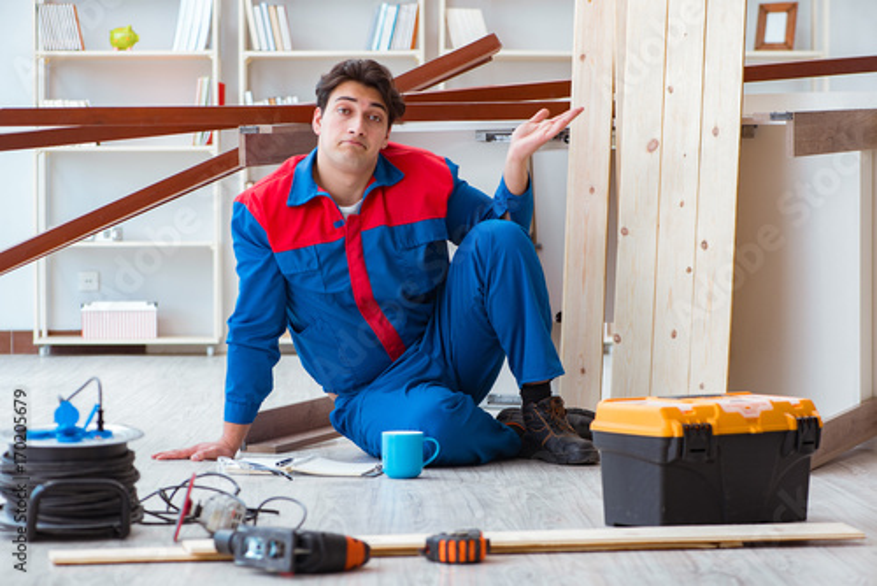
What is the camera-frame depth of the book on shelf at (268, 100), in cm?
589.1
